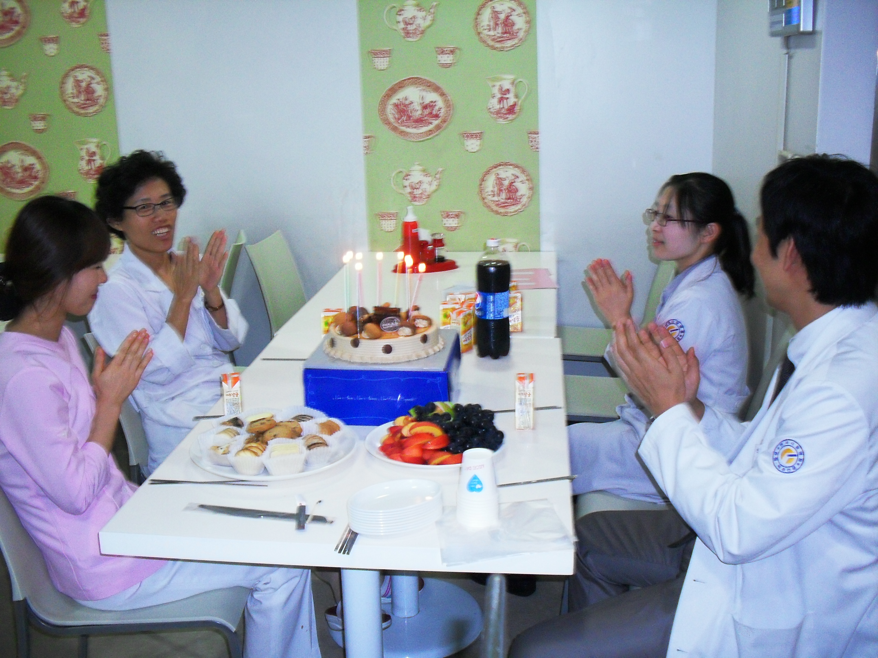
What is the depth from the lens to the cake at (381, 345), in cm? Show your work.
Edges: (325, 340), (444, 340)
Real size across the view ≈ 27.5 cm
Size in pixels = 444 − 325 = 119 px
Focal length ≈ 960 px
Depth = focal length × real size ÷ size in pixels = 960 × 27.5 ÷ 119 = 221.8 cm
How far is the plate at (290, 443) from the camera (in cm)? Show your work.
Edges: (190, 449), (357, 439)
Real size across the view ≈ 34.0 cm
Size in pixels = √((357 − 190)² + (449 − 439)²) = 167 px
Depth = focal length × real size ÷ size in pixels = 960 × 34.0 ÷ 167 = 195.4 cm
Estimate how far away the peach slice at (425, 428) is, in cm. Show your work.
Edges: (401, 430), (442, 429)
Real size across the view ≈ 8.2 cm
Size in pixels = √((442 − 401)² + (430 − 429)²) = 41 px
Depth = focal length × real size ÷ size in pixels = 960 × 8.2 ÷ 41 = 192.0 cm
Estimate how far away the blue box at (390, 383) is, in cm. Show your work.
Edges: (303, 390), (458, 369)
Real size across the view ≈ 36.0 cm
Size in pixels = √((458 − 303)² + (390 − 369)²) = 156 px
Depth = focal length × real size ÷ size in pixels = 960 × 36.0 ÷ 156 = 221.5 cm
